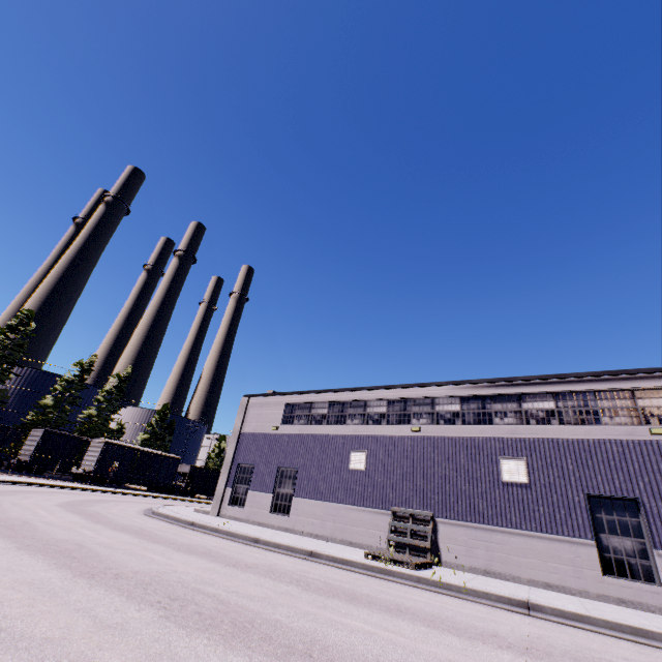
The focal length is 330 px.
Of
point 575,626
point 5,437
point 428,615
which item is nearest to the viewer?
point 428,615

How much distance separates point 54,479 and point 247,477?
28515 mm

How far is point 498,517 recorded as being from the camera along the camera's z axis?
13.3 meters

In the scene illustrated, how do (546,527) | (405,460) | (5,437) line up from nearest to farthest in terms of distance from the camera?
(546,527)
(405,460)
(5,437)

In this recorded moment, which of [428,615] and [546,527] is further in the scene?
[546,527]

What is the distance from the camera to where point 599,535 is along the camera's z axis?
38.3ft

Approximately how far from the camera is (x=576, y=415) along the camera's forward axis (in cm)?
1363

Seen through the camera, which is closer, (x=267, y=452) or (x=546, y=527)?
(x=546, y=527)

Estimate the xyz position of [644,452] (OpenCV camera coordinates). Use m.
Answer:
(11.32, 4.38, 11.94)

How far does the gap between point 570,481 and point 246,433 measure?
18.1m

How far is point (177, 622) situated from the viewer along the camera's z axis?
4605 millimetres

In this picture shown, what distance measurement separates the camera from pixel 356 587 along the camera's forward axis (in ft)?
28.4

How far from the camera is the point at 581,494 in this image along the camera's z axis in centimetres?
1230

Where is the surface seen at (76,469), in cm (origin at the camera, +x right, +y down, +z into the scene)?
(-2927, 1585, 3800)

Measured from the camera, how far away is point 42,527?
9945 mm

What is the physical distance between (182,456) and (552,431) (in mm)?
67184

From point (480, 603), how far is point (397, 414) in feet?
30.4

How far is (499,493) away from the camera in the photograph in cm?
1364

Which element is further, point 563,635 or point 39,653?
point 563,635

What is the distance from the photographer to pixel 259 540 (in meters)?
13.3

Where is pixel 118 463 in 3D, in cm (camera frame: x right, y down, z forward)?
(-2597, 1624, 4044)

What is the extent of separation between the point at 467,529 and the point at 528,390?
21.3ft

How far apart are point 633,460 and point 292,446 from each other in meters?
15.9
